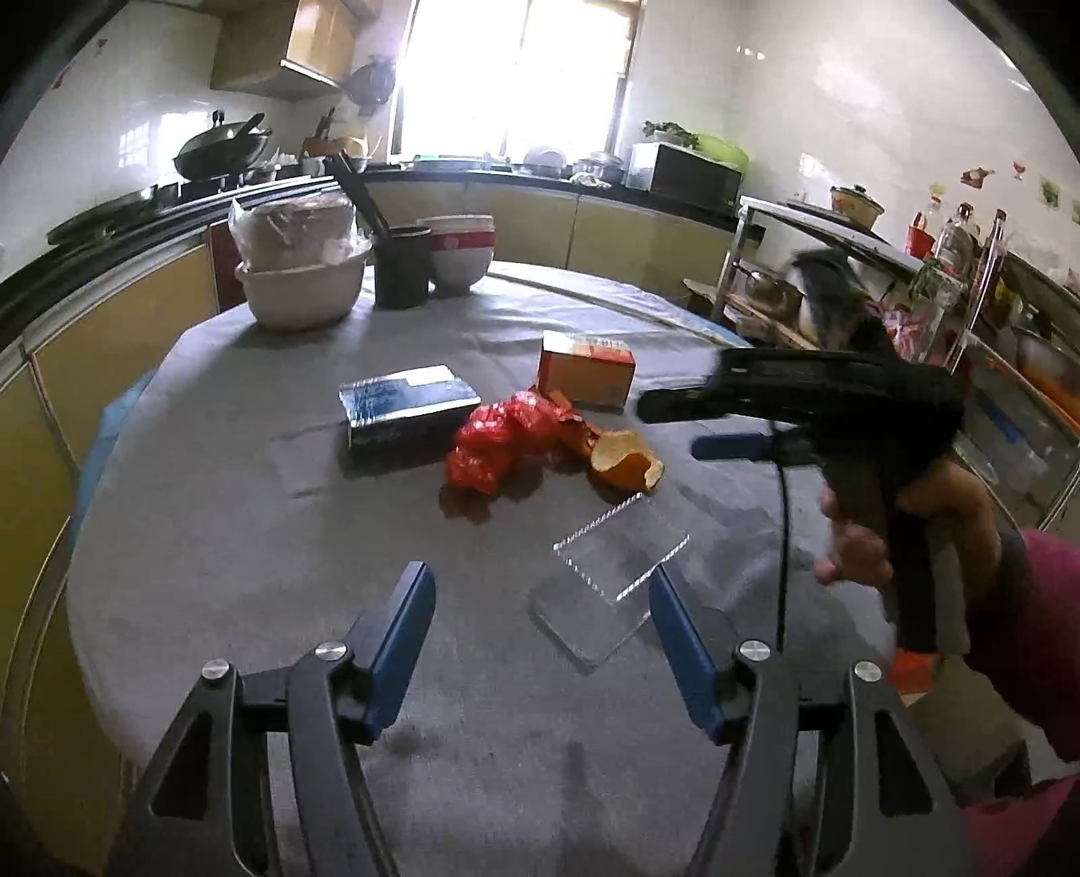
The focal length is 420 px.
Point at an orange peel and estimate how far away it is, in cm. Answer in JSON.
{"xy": [625, 463], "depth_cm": 26.9}
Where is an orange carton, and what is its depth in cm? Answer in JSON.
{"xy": [586, 368], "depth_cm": 35.1}
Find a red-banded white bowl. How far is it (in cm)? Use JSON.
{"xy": [463, 257], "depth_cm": 51.5}
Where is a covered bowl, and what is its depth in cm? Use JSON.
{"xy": [302, 276], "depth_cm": 36.6}
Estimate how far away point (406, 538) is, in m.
0.230
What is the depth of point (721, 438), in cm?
27.3
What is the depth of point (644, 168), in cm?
147.7
